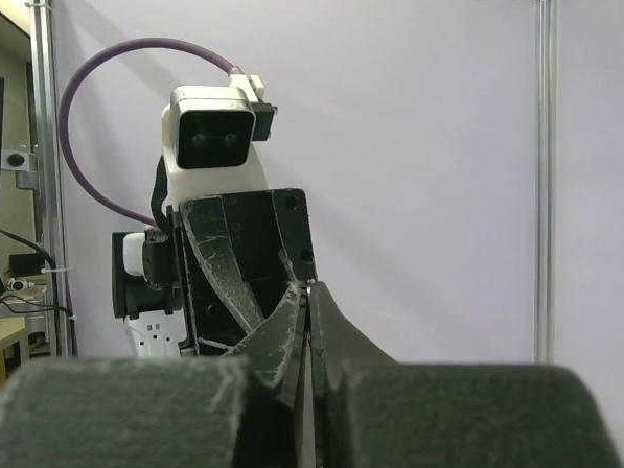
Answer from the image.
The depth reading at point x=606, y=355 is 0.758 m.
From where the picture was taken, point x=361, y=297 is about 0.864 m away.
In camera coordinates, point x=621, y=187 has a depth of 0.726 m.
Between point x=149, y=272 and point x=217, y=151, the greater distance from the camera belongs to point x=149, y=272.
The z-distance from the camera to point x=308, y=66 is 0.827 m.
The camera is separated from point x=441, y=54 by 0.862 m.
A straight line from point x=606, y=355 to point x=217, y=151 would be 0.854 m long.
